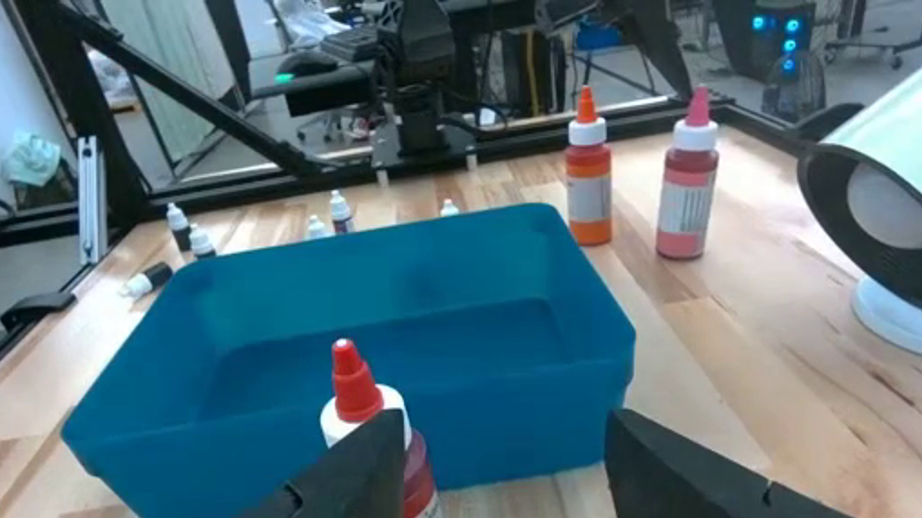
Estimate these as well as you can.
Prompt: Okay, and how long is the red-capped bottle at <691, 156>? (Unit: cm)
Response: 11.7 cm

Prompt: Determine the physical width of the red-capped bottle at <691, 156>. (Unit: cm)
Response: 3.2 cm

Prompt: Is the red-capped bottle at <691, 156> or is the red cap at <357, 390> the farther one from the camera?
Response: the red-capped bottle

Prompt: What's the distance to the blue tray from the camera position? (Unit: cm)
Response: 42.3 cm

